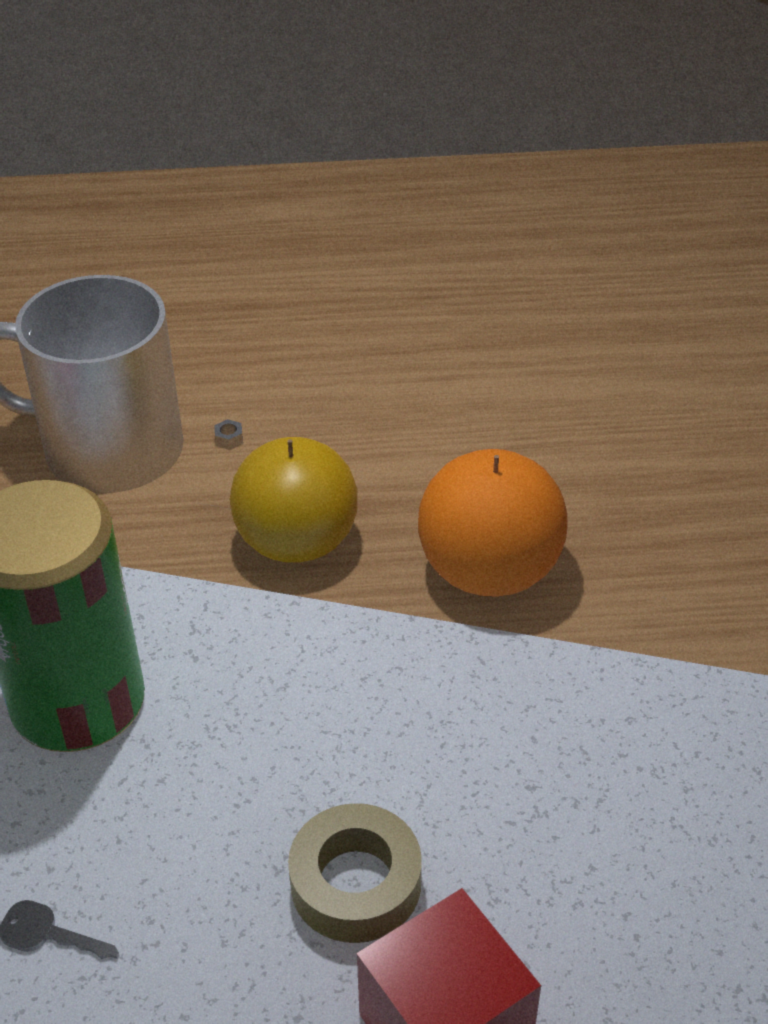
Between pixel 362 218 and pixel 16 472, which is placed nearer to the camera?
pixel 16 472

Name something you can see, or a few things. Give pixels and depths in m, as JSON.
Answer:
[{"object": "can", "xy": [64, 619], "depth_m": 0.603}, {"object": "nut", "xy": [225, 435], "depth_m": 0.822}]

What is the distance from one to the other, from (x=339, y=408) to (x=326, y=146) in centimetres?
218.5

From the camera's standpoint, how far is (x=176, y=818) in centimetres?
64.2

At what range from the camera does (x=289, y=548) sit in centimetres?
72.7

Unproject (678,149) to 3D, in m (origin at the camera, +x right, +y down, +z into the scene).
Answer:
(0.225, -0.276, 1.070)

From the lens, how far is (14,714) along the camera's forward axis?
0.66m

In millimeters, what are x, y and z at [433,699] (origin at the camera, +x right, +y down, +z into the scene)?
(24, 92, 690)

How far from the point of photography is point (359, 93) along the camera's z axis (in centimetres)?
308.4

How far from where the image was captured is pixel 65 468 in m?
0.80

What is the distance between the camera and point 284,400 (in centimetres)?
85.8

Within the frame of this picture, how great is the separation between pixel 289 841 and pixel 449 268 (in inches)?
18.17

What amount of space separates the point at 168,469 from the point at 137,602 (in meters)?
0.10

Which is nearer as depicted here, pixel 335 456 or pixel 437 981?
pixel 437 981

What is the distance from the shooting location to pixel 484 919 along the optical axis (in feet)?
1.80

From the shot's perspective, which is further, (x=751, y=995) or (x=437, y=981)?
(x=751, y=995)

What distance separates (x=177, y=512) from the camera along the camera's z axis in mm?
788

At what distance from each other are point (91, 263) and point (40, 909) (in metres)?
0.50
